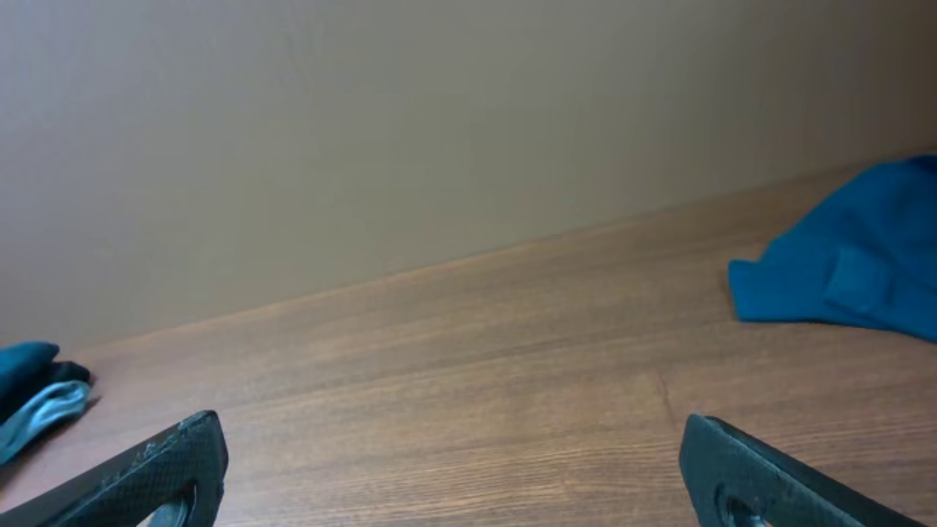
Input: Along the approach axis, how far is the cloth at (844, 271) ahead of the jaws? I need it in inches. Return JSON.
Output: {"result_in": 10.3}
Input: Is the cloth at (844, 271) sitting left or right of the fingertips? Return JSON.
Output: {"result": "right"}
